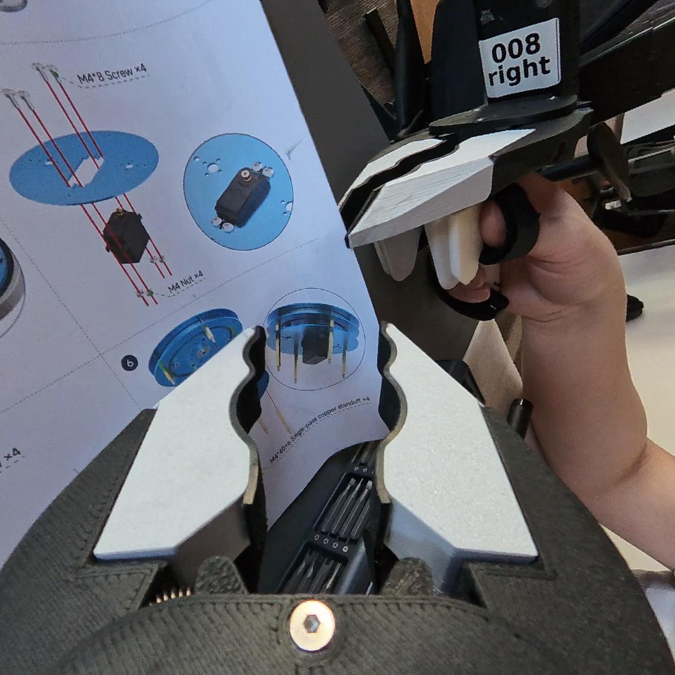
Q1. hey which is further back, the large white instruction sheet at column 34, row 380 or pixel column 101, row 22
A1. pixel column 101, row 22

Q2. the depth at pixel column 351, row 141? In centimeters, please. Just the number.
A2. 22.0

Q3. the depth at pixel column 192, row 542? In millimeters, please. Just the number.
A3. 61

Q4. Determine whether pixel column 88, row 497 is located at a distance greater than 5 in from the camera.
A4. nope

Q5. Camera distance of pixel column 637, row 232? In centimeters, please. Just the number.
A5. 355.0

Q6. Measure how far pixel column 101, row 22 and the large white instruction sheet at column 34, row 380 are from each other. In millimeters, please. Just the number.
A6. 111

